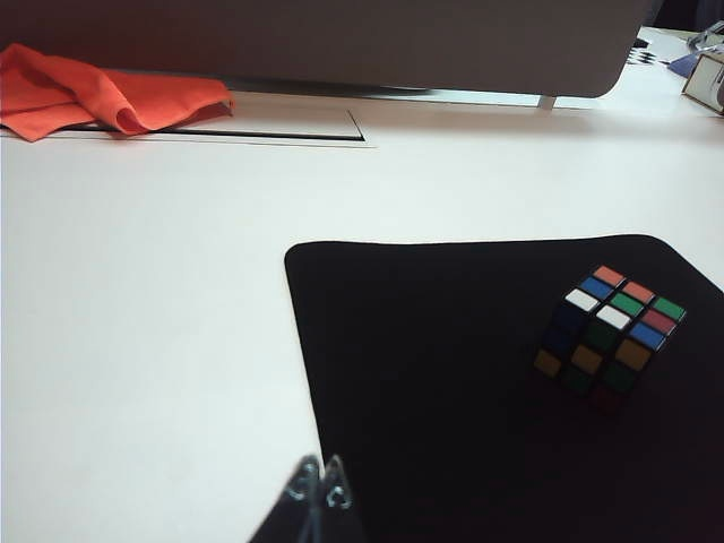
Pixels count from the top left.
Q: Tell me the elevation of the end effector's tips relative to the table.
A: The drop is 15.0 centimeters.
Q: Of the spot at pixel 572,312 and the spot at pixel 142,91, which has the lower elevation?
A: It's the spot at pixel 142,91.
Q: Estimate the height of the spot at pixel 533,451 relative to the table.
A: Its height is 0.0 centimeters.
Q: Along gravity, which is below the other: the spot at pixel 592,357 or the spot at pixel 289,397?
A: The spot at pixel 289,397 is lower.
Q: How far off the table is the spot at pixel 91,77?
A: Its height is 4.1 centimeters.
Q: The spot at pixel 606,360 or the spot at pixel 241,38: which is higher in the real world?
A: It's the spot at pixel 241,38.
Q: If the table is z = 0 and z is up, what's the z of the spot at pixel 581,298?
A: It's 6.0 centimeters up.
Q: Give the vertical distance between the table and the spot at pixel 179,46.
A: Its height is 5.2 centimeters.
